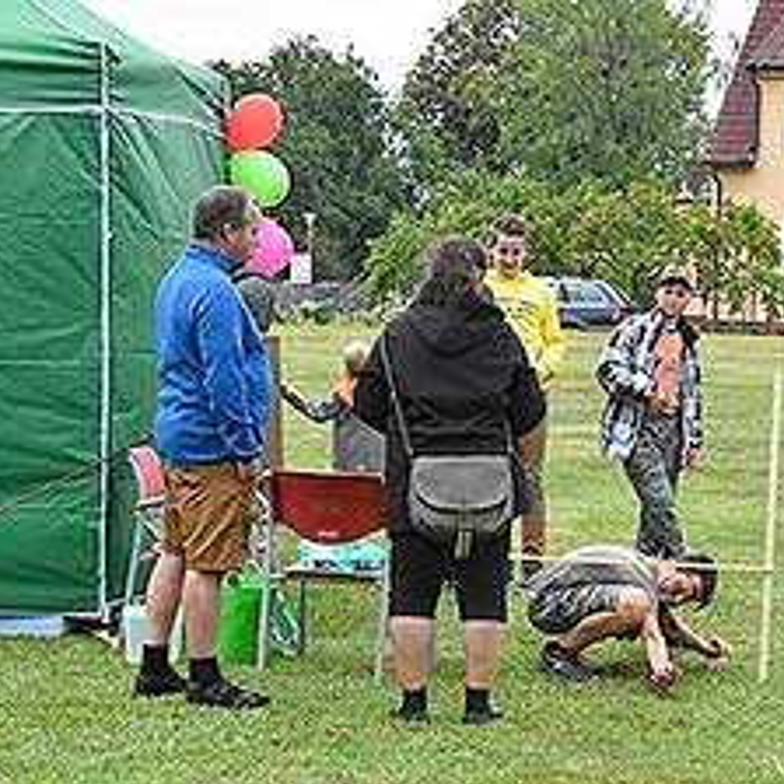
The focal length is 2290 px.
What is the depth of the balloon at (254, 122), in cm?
1034.4
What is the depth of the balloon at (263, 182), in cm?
1034.8
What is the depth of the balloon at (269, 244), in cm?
1009.4
